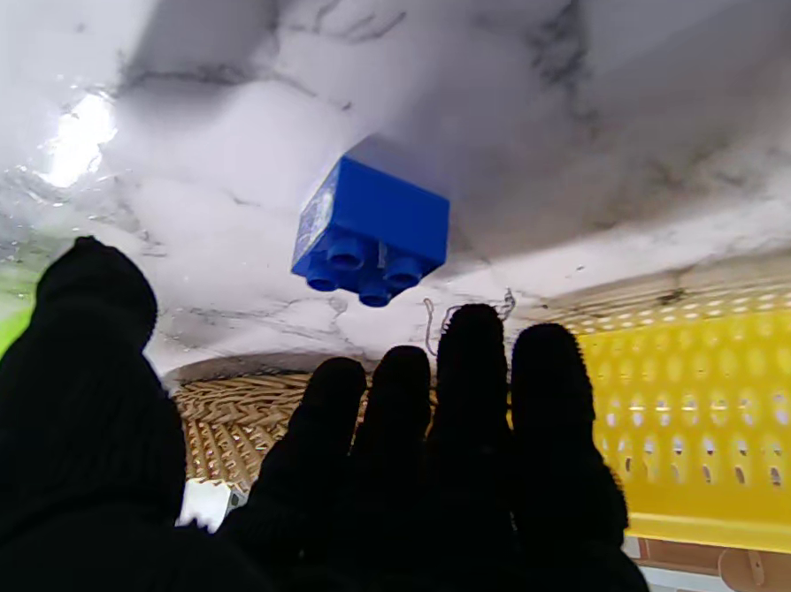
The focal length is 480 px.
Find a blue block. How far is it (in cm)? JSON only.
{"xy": [373, 231], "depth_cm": 11.4}
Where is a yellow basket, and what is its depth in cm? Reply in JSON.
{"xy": [758, 404], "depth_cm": 13.0}
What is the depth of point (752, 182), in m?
0.11
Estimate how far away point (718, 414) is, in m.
0.13
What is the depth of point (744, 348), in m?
0.14
